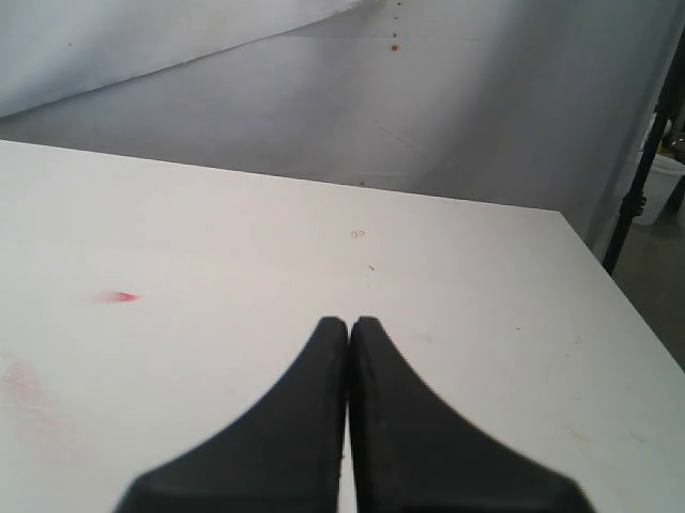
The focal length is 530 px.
Query: is the point at <320, 306> nearer to camera compared to the point at <333, 185>
Return a boolean.
Result: True
Query: How far back from the lens is the point at <530, 316>?
Result: ~49.6 cm
Query: The point at <569, 379>: more than 90 cm from the lens or not? Return a boolean.
Result: False
Query: Could you check which is nearer to the camera, the point at <678, 52> or the point at <60, 339>?
Result: The point at <60, 339>
Query: How far off is the point at <557, 89> from whoever took this picture?
Result: ~94.1 cm
Query: Distance between the point at <530, 316> and the point at <557, 89> please
Result: ~59.4 cm
